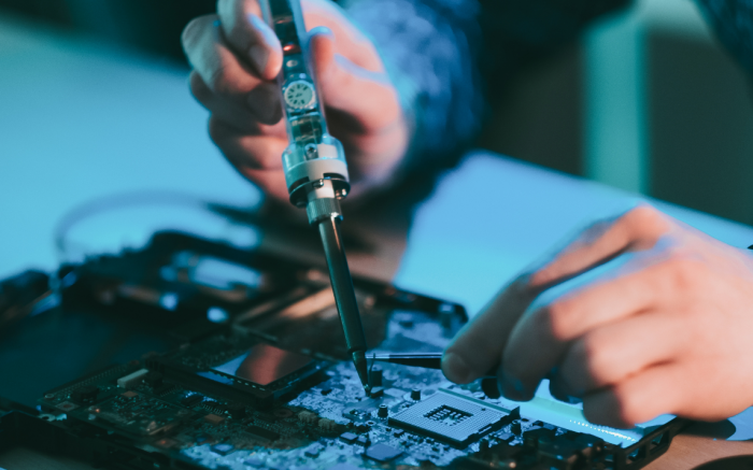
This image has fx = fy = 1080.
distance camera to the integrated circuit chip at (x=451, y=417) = 36 cm.
